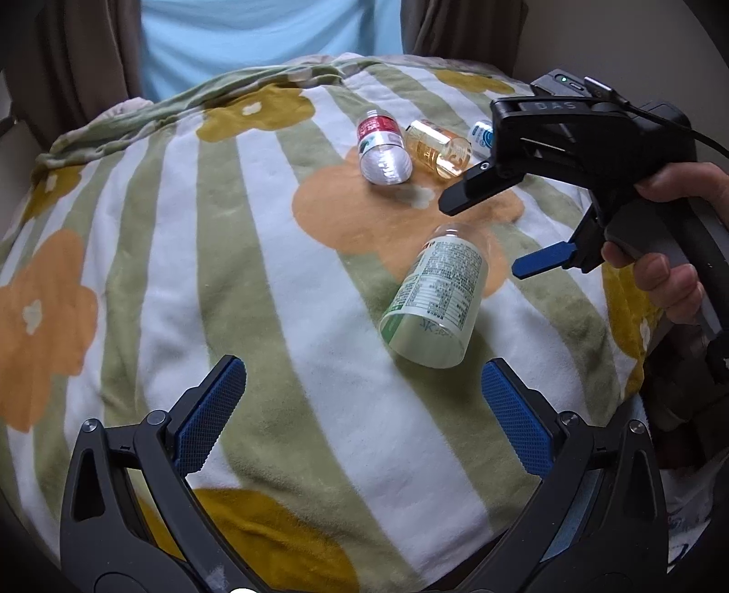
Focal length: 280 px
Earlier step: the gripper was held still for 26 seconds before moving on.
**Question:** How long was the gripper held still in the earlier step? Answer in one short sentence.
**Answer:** The gripper was held still for 26 seconds.

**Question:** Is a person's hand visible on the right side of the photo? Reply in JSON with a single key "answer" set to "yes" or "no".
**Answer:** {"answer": "yes"}

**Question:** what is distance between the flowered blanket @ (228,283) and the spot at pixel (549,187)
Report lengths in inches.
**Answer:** about 18.6 inches

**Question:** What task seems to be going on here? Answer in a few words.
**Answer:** Picking up bottles with grippers.

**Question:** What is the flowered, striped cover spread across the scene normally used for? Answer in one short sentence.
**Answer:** It is normally used to cover a bed and keep people warm.

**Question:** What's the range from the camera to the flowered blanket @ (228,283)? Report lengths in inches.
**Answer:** about 10.0 inches

